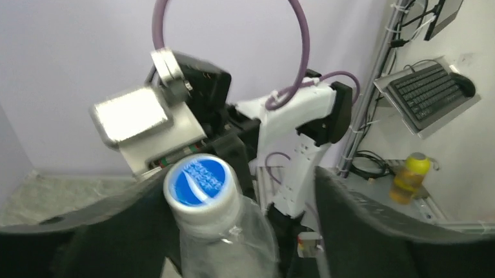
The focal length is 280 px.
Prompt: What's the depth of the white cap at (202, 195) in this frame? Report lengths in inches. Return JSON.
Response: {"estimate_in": 4.5}

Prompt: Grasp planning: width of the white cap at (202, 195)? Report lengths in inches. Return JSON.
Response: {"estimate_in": 1.1}

